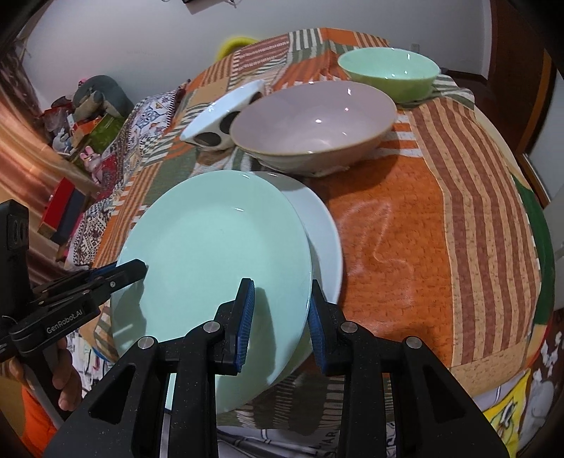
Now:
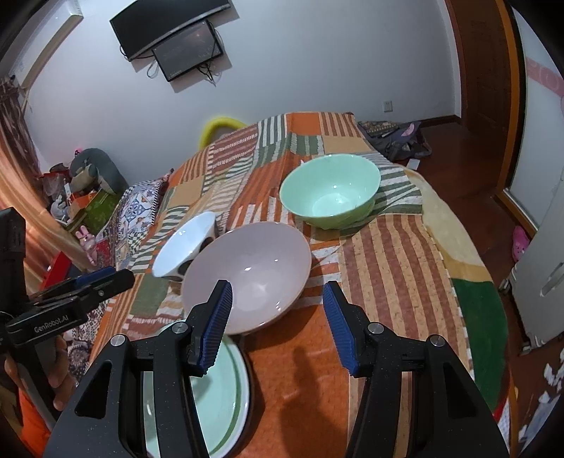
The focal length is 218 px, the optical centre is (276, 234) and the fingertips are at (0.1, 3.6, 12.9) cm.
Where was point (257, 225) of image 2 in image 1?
[318, 82]
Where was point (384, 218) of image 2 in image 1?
[445, 100]
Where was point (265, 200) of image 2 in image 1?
[316, 76]
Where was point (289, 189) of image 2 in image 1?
[349, 62]
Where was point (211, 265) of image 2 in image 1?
[263, 118]
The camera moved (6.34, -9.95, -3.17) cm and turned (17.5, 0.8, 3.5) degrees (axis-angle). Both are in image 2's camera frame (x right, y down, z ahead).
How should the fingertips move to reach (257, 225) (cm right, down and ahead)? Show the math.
In image 1: (318, 82)
Lens distortion: too large to triangulate
Depth by eye ~ 28.5 cm
Right of the camera = (x - centre x) * depth / focal length = (257 - 276) * 28.5 / 218 = -2.5 cm
Down from the camera = (y - centre y) * depth / focal length = (225 - 234) * 28.5 / 218 = -1.2 cm
Offset = (right, down, depth) - fingertips = (-2.5, -1.2, 28.5) - (0.1, 3.6, 12.9) = (-2.6, -4.8, 15.6) cm
Would the fingertips close on that exact spot? no
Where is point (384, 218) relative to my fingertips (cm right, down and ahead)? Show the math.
In image 1: (445, 100)
Lens distortion: too large to triangulate
Depth by eye ~ 24.5 cm
Right of the camera ~ 13.3 cm
Down from the camera ~ -1.9 cm
Offset = (right, down, depth) - fingertips = (13.3, -1.9, 24.5) - (0.1, 3.6, 12.9) = (13.2, -5.5, 11.6) cm
Would the fingertips close on that exact spot? no
